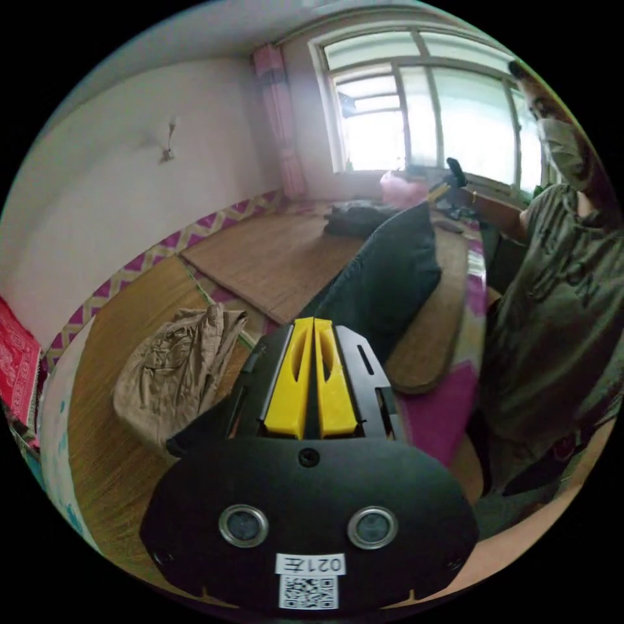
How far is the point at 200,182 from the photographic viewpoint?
128.9 cm

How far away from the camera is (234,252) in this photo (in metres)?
1.030

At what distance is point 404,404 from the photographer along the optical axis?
1.070 ft

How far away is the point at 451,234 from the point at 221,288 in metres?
1.287

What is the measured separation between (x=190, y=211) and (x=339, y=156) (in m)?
1.614

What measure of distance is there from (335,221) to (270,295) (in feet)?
1.917

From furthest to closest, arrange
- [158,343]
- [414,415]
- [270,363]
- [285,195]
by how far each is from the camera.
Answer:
1. [285,195]
2. [158,343]
3. [414,415]
4. [270,363]

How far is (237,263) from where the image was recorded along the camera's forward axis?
891 mm

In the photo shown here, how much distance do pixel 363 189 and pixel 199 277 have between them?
1.677 m

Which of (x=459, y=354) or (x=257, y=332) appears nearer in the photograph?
(x=459, y=354)

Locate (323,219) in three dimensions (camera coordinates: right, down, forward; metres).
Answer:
(0.060, -0.723, 1.236)

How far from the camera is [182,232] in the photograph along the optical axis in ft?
4.591

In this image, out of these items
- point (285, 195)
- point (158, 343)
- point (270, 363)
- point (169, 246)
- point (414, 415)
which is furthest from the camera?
point (285, 195)

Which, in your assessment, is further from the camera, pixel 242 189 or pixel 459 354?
pixel 242 189

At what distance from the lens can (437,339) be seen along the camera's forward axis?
16.25 inches

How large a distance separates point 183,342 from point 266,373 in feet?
1.683

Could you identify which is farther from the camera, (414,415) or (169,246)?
(169,246)

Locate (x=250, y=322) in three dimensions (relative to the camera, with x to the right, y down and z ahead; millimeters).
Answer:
(-203, 9, 564)

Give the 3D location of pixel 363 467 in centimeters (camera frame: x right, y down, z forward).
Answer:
(1.4, 4.3, 4.4)

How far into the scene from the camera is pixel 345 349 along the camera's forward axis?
96 millimetres

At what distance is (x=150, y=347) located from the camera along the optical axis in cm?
45.9

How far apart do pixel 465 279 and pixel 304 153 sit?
6.750 feet

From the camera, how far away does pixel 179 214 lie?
1.300 metres
